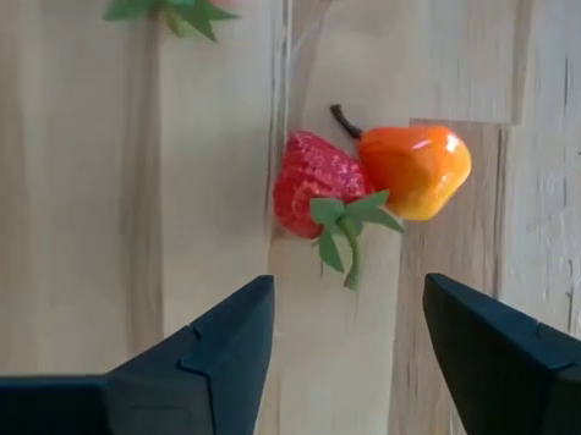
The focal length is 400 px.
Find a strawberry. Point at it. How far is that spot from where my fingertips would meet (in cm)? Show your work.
Where the fingertips would meet: at (356, 288), depth: about 10.9 cm
Strawberry: at (313, 183), depth: about 11.5 cm
Forward = object depth - fingertip depth = 11.5 - 10.9 = 0.6 cm
Right of the fingertips: about -1.2 cm
Down from the fingertips: about -2.9 cm
Distance = sqrt(forward^2 + right^2 + down^2) = sqrt(0.6^2 + (-1.2)^2 + (-2.9)^2) = 3.2 cm
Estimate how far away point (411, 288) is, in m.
0.153
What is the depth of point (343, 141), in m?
0.141
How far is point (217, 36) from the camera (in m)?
0.132
